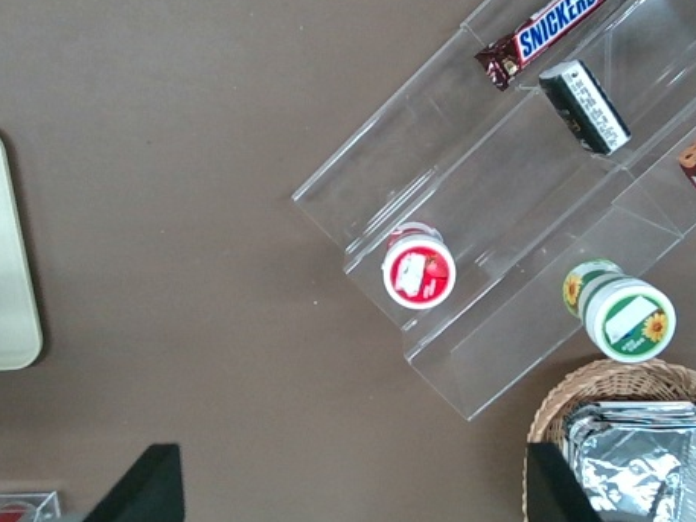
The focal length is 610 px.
What's the distance from my viewpoint to the spot at pixel column 509, row 265 in m? A rough figure will do. Return JSON.

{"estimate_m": 0.58}

i need the depth for the spot at pixel column 261, row 22
Answer in m. A rough figure will do. Return JSON.

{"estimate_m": 0.56}

How far into the scene is the spot at pixel column 498, row 286, counting from the camera in m? A rough figure will do. Return JSON.

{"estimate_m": 0.57}

Tell me if the spot at pixel column 559, row 186 is beyond 1 meter from the camera. Return JSON.

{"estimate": false}

How much is the distance from the spot at pixel column 261, row 22 to the spot at pixel column 290, row 362 in m? A rough figure will do. Return JSON.

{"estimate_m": 0.34}

